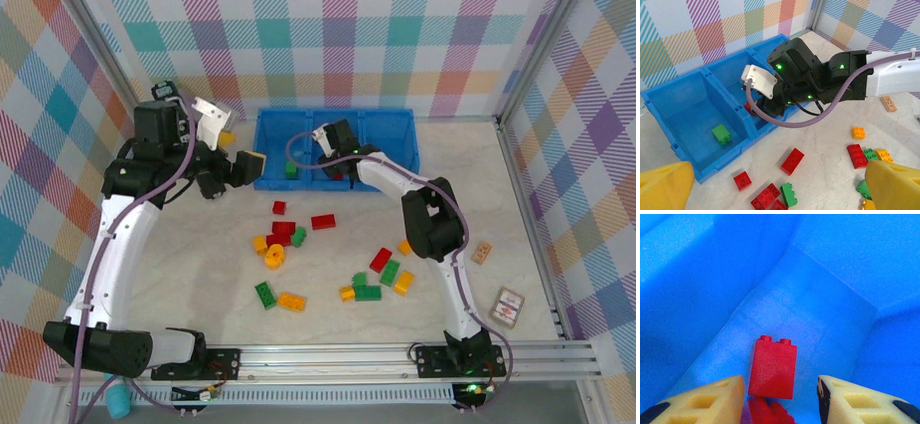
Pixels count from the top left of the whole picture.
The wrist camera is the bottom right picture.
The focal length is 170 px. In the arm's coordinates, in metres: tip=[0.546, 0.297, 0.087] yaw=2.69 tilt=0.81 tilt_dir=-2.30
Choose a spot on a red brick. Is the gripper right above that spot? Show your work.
Red brick: pixel (772, 367)
Going straight down, the gripper lands at: (769, 382)
Offset right in the picture ≈ 0.001 m
Offset up in the picture ≈ 0.011 m
Picture right, in the arm's axes = (cos(yaw), sin(yaw)) = (cos(2.69), sin(2.69)) = (-0.900, 0.436)
Picture up, in the arm's axes = (-sin(yaw), cos(yaw)) = (-0.436, -0.900)
Move = offset right · picture right + offset up · picture up = 0.001 · (-0.900, 0.436) + 0.011 · (-0.436, -0.900) = (-0.006, -0.009) m
Target = tip + move = (0.546, 0.297) + (-0.006, -0.009) = (0.540, 0.288) m
Length of the move = √((-0.006)² + (-0.009)²) = 0.011 m
Lined up (within 0.02 m)? 0.011 < 0.02, so yes
